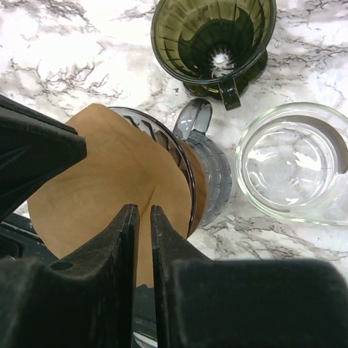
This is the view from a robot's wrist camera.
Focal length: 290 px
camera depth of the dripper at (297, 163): 30 cm
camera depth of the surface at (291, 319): 3 cm
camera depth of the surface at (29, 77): 40 cm
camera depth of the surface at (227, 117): 32 cm
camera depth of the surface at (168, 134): 17 cm
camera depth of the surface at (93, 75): 37 cm
